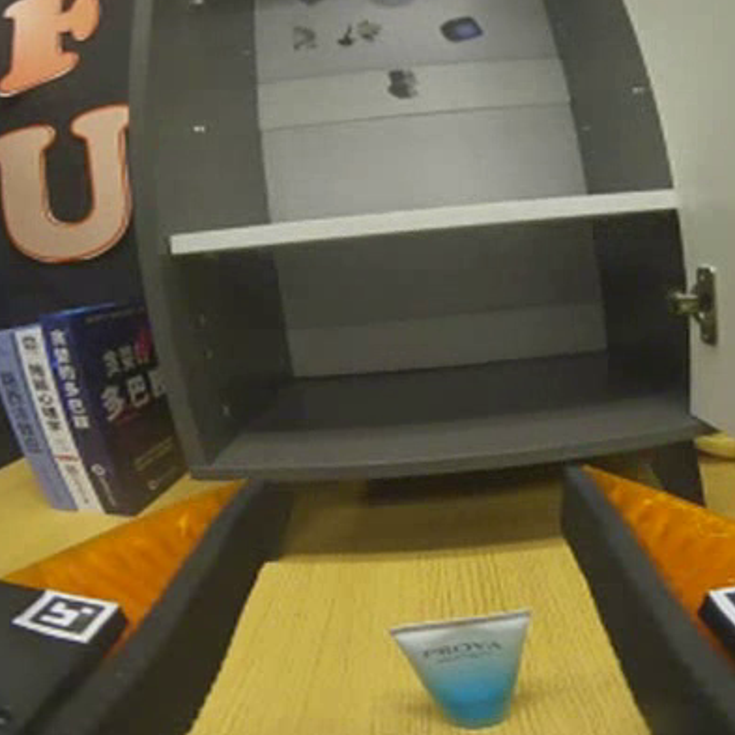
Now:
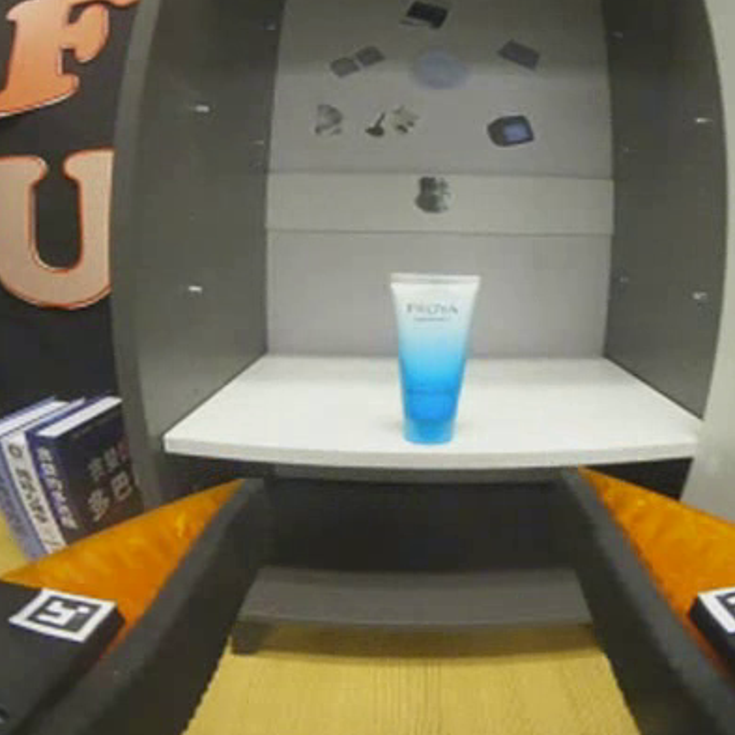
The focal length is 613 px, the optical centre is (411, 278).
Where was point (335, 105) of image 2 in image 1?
[308, 26]
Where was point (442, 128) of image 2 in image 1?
[402, 33]
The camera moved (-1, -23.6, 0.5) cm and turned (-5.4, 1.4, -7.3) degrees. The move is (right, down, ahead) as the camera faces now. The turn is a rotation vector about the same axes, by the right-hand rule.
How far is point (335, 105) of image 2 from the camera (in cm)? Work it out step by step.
Match in image 1: (308, 26)
Lens distortion: too large to triangulate
Estimated depth ≈ 67.2 cm
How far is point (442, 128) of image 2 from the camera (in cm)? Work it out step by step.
Match in image 1: (402, 33)
Lens distortion: too large to triangulate
Estimated depth ≈ 67.8 cm
